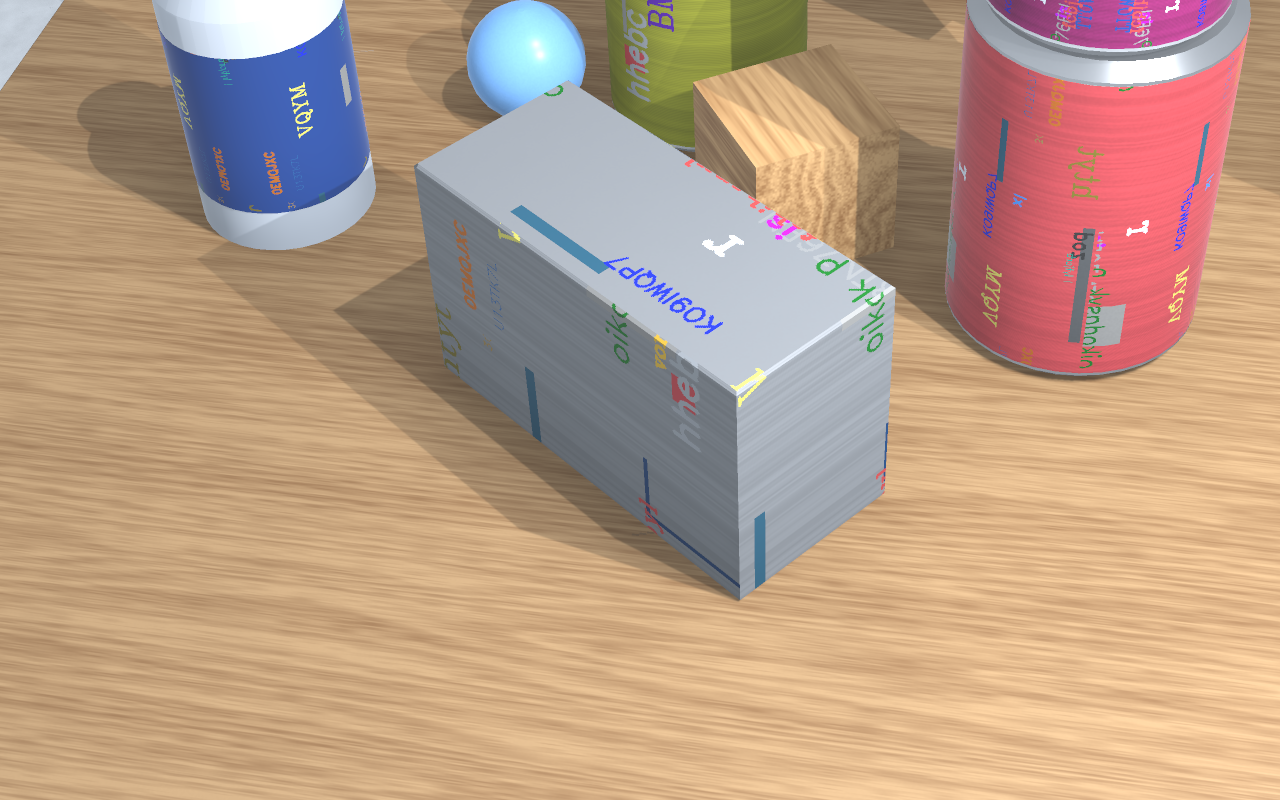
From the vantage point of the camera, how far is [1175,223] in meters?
0.558

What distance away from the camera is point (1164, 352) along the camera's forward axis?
59.6 cm

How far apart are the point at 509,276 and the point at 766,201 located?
9.7cm

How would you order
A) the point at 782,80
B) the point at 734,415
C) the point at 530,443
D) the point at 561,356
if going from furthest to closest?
the point at 782,80 → the point at 530,443 → the point at 561,356 → the point at 734,415

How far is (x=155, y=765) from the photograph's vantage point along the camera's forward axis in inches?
20.18

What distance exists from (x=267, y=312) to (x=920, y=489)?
20.9cm

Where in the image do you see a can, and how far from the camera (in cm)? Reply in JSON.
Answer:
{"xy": [1085, 192], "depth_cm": 54.5}

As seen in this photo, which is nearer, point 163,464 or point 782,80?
point 163,464

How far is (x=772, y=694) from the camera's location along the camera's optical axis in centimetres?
52.0

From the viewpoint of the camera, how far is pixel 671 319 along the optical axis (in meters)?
0.508

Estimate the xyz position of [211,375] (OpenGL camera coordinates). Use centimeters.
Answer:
(-12.8, 0.7, -61.4)

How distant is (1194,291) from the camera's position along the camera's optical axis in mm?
592

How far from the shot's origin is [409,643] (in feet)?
1.761

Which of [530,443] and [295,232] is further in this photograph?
[295,232]

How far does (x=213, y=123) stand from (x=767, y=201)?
0.556 feet

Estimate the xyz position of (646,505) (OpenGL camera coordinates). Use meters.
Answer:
(0.002, -0.028, -0.555)

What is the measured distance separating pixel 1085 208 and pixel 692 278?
112mm

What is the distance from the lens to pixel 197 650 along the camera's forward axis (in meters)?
0.538

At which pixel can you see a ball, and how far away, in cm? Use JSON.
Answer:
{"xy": [523, 54], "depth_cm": 66.8}
